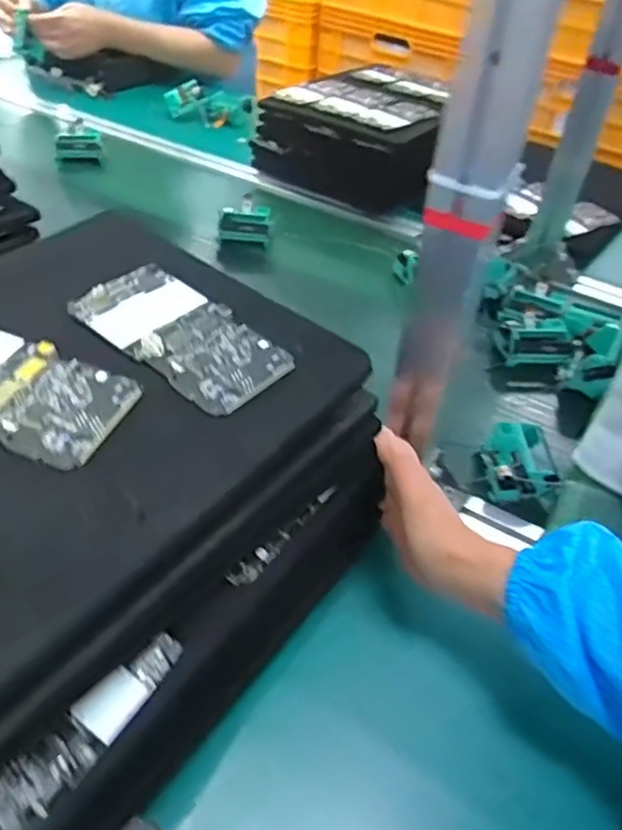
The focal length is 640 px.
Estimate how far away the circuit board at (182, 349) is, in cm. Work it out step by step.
Edge pixels: (106, 281), (261, 392)
Actual size ≈ 11.2 cm
Size in the image = sqrt((261 - 106)^2 + (392 - 281)^2) = 191 px
Depth = focal length * actual size / size in the image = 640 * 11.2 / 191 = 37.5 cm
